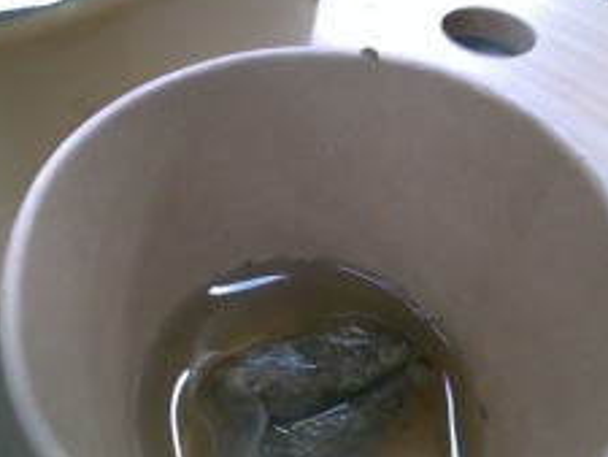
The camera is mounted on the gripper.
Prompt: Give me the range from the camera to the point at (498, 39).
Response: 34.1 cm.

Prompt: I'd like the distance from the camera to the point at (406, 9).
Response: 34.0 cm.

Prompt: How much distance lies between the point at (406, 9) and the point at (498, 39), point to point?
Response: 5.3 cm.

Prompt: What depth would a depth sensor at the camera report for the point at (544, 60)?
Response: 31.7 cm.

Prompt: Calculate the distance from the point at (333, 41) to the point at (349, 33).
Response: 1.2 cm.

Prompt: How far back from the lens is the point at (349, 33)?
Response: 32.0 cm.

